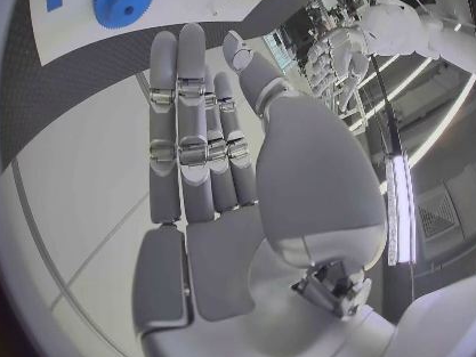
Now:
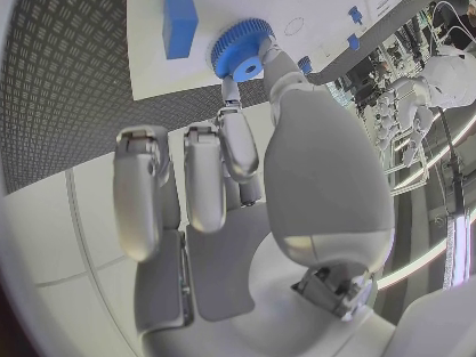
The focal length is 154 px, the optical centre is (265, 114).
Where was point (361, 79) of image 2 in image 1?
[301, 36]
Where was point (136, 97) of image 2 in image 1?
[43, 63]
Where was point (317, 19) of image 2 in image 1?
out of view
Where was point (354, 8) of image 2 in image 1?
out of view
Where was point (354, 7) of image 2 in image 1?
out of view
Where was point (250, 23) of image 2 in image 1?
out of view
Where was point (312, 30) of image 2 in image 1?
out of view
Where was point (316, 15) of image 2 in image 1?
out of view
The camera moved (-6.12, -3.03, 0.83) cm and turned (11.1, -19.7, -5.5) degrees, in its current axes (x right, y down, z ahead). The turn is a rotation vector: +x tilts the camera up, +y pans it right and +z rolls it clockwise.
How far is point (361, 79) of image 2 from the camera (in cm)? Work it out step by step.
Match in image 1: (301, 36)
Lens distortion: too large to triangulate
Estimated depth ≈ 155.0 cm
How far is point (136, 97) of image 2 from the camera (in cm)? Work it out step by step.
Match in image 1: (43, 63)
Lens distortion: too large to triangulate
Estimated depth ≈ 11.1 cm
